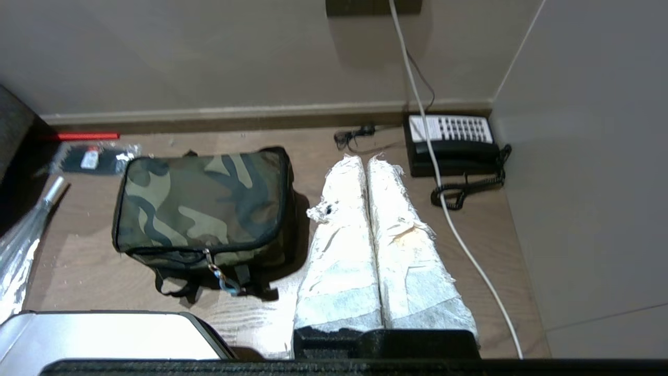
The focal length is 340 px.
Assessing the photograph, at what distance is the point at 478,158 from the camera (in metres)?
0.79

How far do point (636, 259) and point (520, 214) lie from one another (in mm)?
296

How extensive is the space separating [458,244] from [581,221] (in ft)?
0.82

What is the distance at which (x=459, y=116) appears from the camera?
34.13 inches

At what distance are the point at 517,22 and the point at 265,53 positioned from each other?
51.2cm

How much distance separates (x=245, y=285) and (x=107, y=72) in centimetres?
57.0

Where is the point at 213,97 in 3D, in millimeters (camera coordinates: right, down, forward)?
(-304, -230, 831)

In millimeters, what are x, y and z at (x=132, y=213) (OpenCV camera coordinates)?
(-380, 42, 625)

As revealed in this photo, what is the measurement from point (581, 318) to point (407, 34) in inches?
23.75

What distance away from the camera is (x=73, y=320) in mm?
448

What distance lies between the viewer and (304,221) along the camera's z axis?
0.79 meters

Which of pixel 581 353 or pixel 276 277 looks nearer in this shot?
pixel 581 353

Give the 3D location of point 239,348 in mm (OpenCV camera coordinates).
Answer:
(-191, 312, 665)

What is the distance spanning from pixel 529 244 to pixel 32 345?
85.3 cm

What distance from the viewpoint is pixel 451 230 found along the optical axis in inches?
30.18

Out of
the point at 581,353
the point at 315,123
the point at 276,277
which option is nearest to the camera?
the point at 581,353

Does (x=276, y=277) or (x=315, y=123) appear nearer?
(x=276, y=277)

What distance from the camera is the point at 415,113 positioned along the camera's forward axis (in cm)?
86.6

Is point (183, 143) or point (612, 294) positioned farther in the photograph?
point (183, 143)

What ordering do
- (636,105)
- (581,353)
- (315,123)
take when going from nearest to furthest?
(636,105)
(581,353)
(315,123)

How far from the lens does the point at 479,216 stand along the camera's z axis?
0.78 meters

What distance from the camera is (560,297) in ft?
2.00

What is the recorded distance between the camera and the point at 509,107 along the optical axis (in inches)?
30.48
